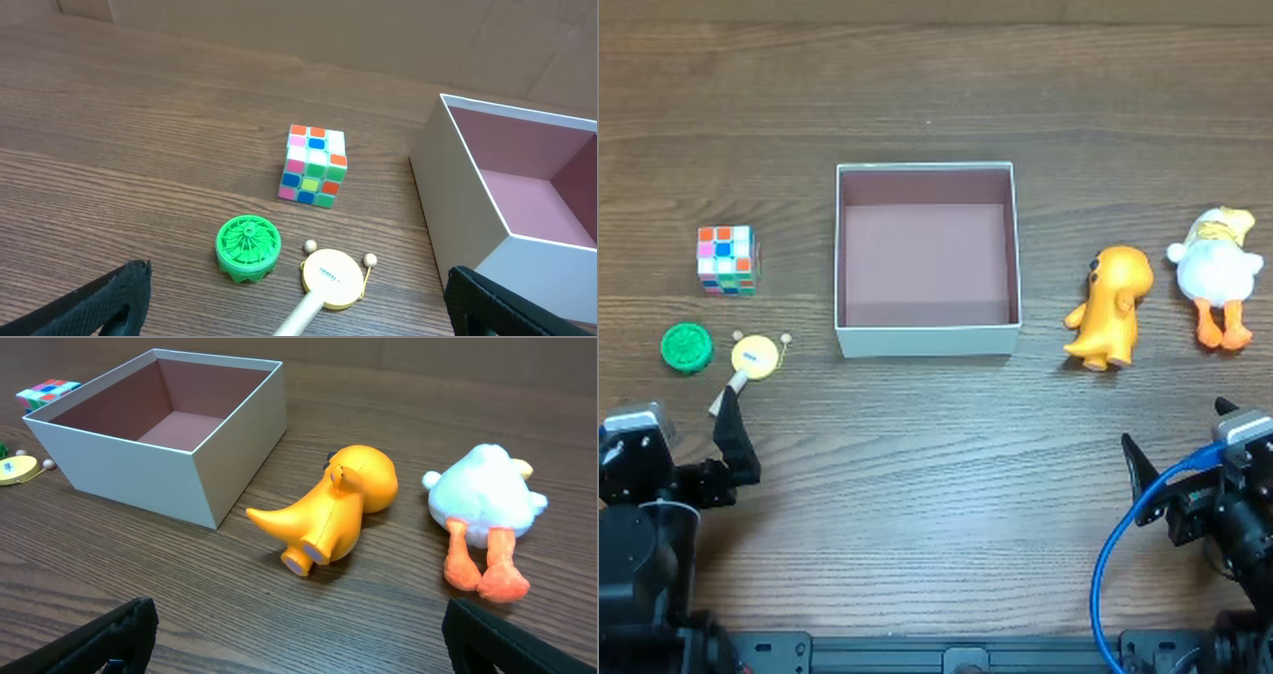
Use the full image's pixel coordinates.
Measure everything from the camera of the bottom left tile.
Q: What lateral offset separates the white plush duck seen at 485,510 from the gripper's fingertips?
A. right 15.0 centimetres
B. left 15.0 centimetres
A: A. right 15.0 centimetres
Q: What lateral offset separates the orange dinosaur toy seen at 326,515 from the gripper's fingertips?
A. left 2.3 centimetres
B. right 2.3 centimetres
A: B. right 2.3 centimetres
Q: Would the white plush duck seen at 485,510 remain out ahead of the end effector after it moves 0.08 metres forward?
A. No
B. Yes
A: B. Yes
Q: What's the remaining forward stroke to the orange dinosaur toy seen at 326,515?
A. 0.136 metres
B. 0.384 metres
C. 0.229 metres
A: A. 0.136 metres
